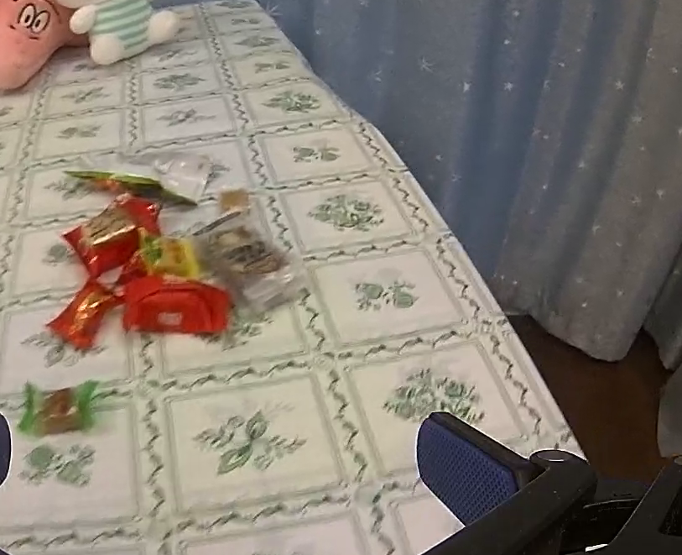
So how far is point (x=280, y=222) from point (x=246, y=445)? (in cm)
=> The 3D distance between point (x=280, y=222) and point (x=246, y=445) comes to 18.8 cm.
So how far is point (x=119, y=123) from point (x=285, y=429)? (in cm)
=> The 3D distance between point (x=119, y=123) and point (x=285, y=429) comes to 37.0 cm.
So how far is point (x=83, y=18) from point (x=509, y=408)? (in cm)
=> The 3D distance between point (x=83, y=18) and point (x=509, y=408) comes to 59.4 cm.
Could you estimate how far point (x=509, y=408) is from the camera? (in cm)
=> From where the picture was taken, point (x=509, y=408) is about 34.0 cm away.
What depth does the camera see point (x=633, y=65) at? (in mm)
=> Relative to the camera, point (x=633, y=65) sits at a depth of 995 mm.
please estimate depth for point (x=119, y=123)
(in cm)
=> The estimated depth of point (x=119, y=123) from the camera is 55.6 cm.
